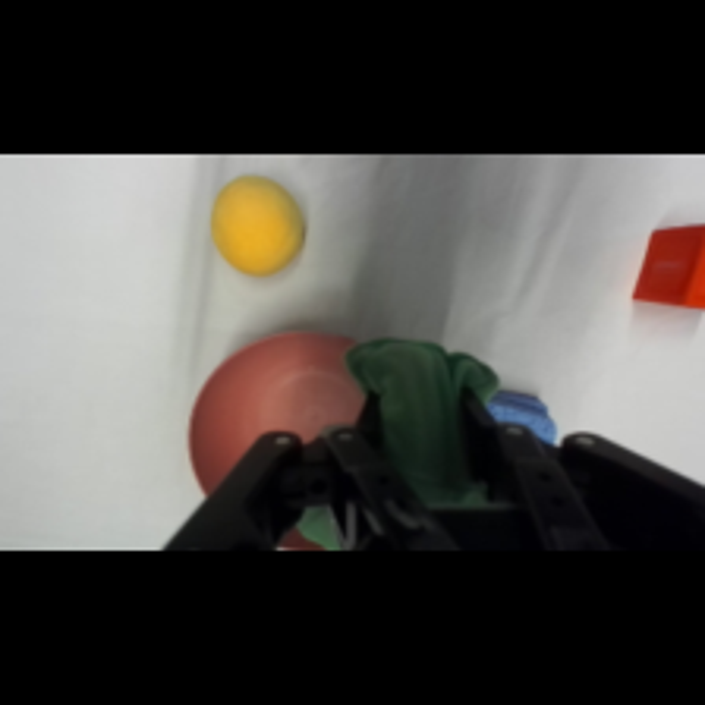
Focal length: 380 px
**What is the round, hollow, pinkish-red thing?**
A bowl

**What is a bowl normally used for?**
Holding food

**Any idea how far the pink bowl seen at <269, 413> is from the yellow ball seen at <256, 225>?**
about 16.1 centimeters

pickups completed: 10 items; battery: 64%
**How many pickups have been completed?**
10 items

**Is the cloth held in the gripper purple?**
No, the cloth in the gripper is green.

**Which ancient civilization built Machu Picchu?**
Machu Picchu was built by the Inca.

